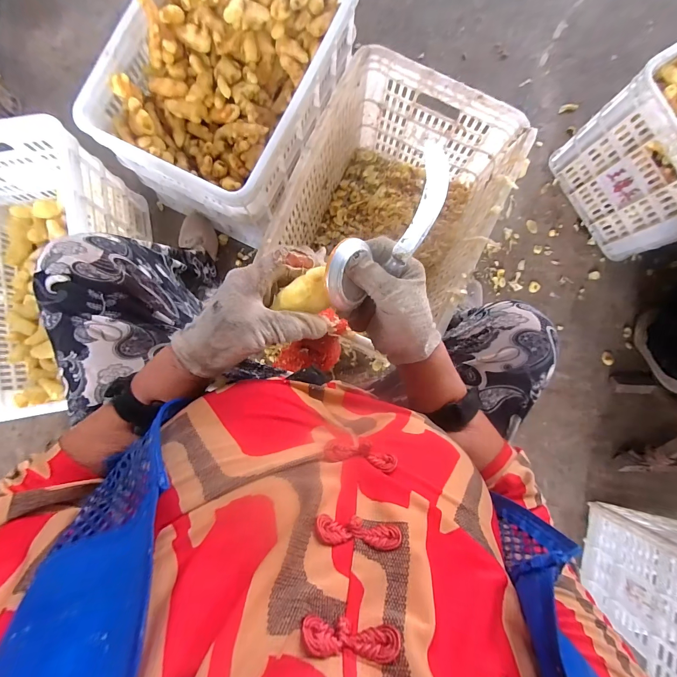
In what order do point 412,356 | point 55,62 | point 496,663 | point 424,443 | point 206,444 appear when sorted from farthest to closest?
point 55,62, point 412,356, point 424,443, point 206,444, point 496,663

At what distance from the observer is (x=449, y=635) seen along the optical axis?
0.171 m

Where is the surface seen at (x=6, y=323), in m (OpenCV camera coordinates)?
(-1.011, -0.045, 1.008)

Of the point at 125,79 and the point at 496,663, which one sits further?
the point at 125,79

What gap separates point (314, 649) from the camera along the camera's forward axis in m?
0.150

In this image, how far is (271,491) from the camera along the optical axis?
202 mm

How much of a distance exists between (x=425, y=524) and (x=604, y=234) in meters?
0.977

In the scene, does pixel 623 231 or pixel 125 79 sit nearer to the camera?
pixel 125 79

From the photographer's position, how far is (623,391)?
819mm

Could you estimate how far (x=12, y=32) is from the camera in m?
1.126

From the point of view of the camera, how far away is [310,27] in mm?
674

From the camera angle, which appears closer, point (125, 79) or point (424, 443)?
point (424, 443)

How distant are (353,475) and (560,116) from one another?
3.734ft

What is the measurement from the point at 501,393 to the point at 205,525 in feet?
1.131

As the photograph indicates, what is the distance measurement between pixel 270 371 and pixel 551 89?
1.082 metres

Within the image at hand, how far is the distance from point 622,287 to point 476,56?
2.434 ft

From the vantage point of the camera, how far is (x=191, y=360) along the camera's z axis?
26.2cm

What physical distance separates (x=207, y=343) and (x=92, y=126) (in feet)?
2.362

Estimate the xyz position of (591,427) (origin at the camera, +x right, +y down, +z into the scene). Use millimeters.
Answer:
(640, 226, 838)

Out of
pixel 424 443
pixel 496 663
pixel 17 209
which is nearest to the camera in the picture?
pixel 496 663

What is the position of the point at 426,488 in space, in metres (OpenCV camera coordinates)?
(0.060, 0.103, 0.227)

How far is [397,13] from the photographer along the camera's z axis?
93.2 centimetres

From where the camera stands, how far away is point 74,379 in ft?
1.291
